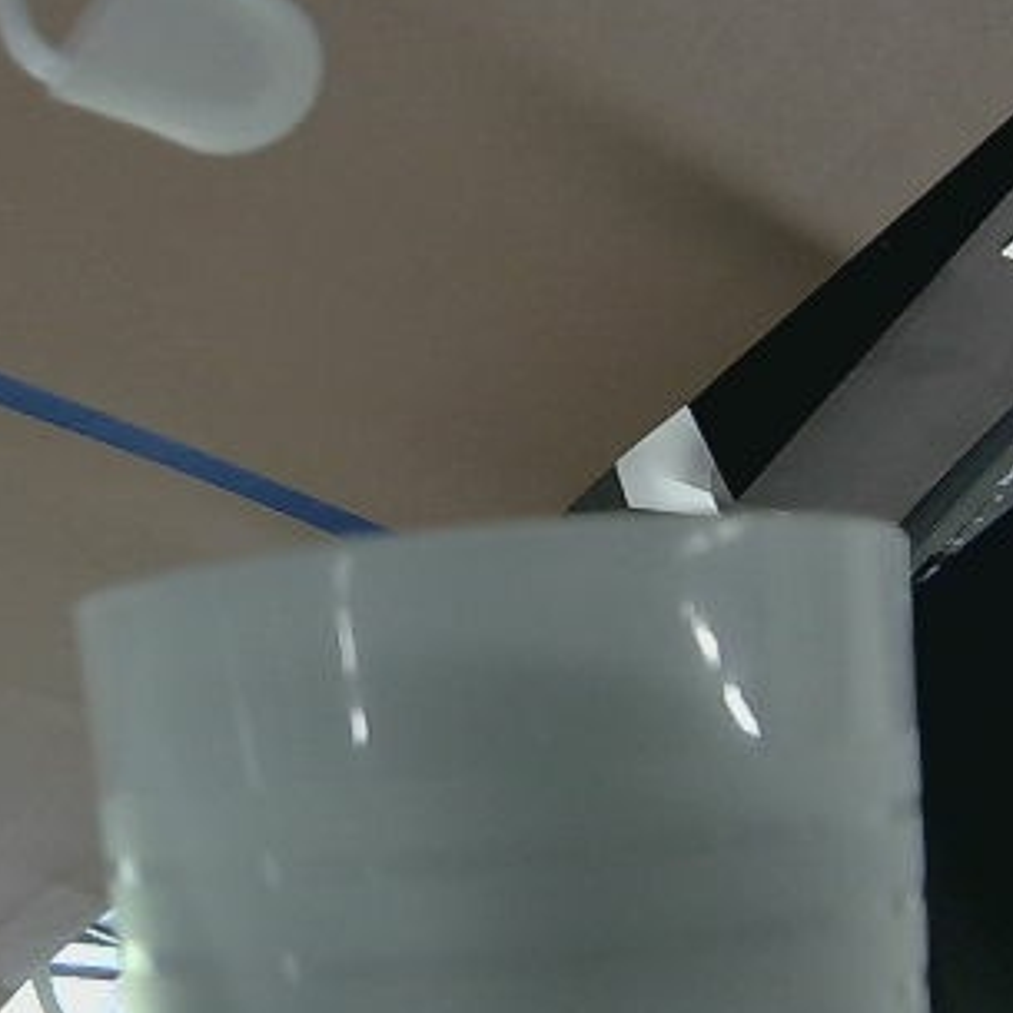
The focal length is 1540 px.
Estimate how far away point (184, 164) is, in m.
0.35
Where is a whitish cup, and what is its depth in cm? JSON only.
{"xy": [513, 831], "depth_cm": 10.2}
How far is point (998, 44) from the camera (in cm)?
37.9
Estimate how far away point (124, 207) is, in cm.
35.6
